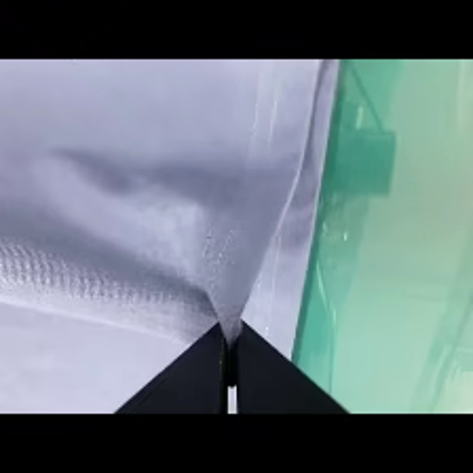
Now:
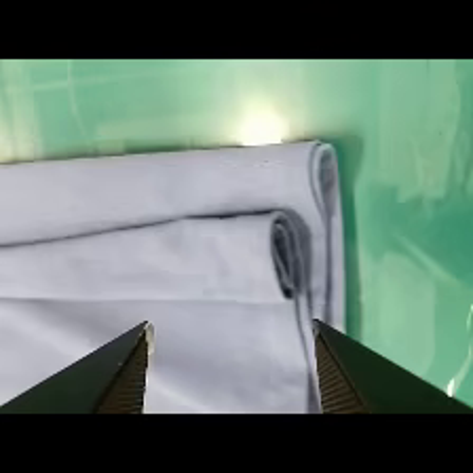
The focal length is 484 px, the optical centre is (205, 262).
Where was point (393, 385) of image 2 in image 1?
on the gripper
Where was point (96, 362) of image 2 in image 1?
on the gripper
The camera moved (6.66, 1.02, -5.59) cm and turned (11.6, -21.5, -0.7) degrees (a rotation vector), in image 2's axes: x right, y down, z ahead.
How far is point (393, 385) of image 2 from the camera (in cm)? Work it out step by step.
Same point in image 1: it moves with the camera, so can't triangulate
Depth ≈ 11.5 cm
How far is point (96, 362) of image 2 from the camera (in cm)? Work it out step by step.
Same point in image 1: it moves with the camera, so can't triangulate
Depth ≈ 13.0 cm
